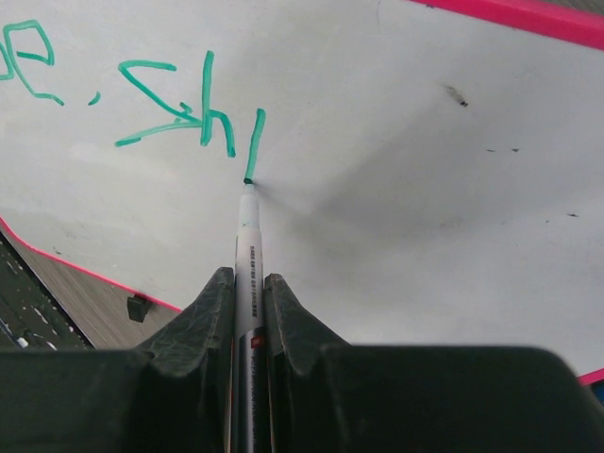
Question: Which of these two is further from the camera: the spot at pixel (191, 320), the spot at pixel (112, 305)? Tell me briefly.
Answer: Farther: the spot at pixel (112, 305)

Question: Which one is more distant from the lens: the spot at pixel (599, 353) or the spot at pixel (587, 246)? Tell me briefly.
Answer: The spot at pixel (599, 353) is deeper.

Question: closest to cam between the spot at pixel (445, 160) and the spot at pixel (496, 316)? Tell me briefly.
Answer: the spot at pixel (445, 160)

Question: what is distance between the spot at pixel (168, 37) and the spot at pixel (587, 246)
Tell me briefly.
Answer: It comes to 16.3 centimeters.

Question: If you measured straight from the spot at pixel (496, 316) to the spot at pixel (445, 160) with a ruler, what would you get? Tell me briefly.
Answer: Somewhere around 9.8 centimeters.

